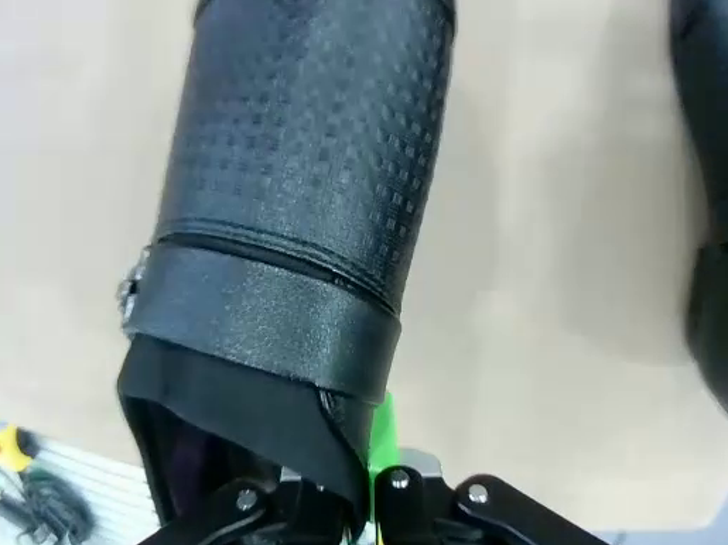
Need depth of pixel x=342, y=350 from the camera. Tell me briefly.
The depth is 10.0 centimetres.
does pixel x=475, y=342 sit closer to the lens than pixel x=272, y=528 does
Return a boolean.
false
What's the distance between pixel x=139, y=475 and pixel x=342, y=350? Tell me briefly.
They're about 62.8 centimetres apart.
